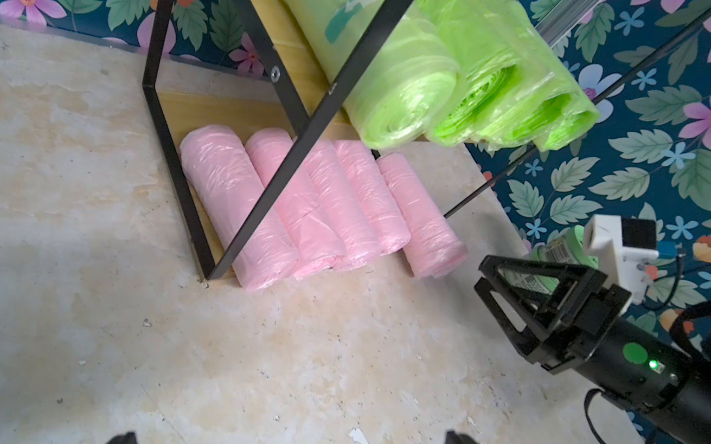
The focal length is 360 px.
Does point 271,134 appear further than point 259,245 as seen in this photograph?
Yes

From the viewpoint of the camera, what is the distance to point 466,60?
216 millimetres

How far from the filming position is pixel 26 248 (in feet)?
0.72

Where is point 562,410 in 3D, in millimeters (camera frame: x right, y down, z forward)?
(252, 221, 485)

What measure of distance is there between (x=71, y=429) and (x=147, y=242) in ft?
0.44

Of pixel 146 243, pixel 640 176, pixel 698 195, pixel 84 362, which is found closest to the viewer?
pixel 84 362

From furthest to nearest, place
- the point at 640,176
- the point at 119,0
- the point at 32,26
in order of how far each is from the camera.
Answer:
the point at 640,176 > the point at 119,0 > the point at 32,26

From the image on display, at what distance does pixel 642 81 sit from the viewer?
64.2 centimetres

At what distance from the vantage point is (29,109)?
0.27m

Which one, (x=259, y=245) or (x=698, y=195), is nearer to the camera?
(x=259, y=245)

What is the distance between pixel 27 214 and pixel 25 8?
235 millimetres

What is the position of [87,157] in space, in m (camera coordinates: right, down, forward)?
(-0.229, -0.052, 0.281)

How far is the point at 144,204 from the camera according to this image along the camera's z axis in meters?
0.29

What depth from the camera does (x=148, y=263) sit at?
266mm

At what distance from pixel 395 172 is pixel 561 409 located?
1.144 feet

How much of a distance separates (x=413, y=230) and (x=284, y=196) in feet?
0.51

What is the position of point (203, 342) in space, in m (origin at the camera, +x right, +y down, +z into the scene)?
(-0.118, 0.087, 0.261)

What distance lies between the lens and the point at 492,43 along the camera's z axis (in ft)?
0.72

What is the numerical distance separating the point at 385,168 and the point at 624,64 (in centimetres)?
47.8

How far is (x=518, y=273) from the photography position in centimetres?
33.0

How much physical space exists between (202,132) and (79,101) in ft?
0.42

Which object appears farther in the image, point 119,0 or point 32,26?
point 119,0

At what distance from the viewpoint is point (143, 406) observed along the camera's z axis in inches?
8.48
